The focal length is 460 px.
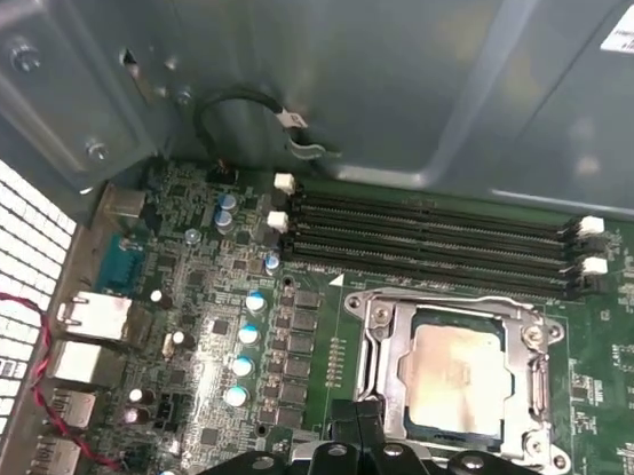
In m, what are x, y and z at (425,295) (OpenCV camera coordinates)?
(0.051, 0.027, 0.211)

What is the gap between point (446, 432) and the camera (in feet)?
0.608

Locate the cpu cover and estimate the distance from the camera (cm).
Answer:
[533, 366], 19.6 cm

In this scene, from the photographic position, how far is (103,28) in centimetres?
13.6

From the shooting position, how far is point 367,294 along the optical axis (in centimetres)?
21.1

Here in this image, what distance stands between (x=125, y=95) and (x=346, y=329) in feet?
0.425

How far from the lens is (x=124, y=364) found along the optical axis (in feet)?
0.645

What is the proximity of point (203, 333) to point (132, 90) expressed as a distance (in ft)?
0.346

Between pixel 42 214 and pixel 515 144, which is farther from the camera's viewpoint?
pixel 515 144

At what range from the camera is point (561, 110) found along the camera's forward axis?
0.166 meters

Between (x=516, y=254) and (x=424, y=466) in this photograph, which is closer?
(x=424, y=466)

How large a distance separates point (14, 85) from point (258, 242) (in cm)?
11.8

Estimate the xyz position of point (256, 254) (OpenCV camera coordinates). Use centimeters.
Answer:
(-2.9, 0.8, 21.9)

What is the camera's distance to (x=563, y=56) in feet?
0.472

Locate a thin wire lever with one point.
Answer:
(444, 299)

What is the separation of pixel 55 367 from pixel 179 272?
64 millimetres

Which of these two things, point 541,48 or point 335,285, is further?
point 335,285

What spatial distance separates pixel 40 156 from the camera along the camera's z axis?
15.3 centimetres

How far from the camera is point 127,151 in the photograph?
0.572 feet
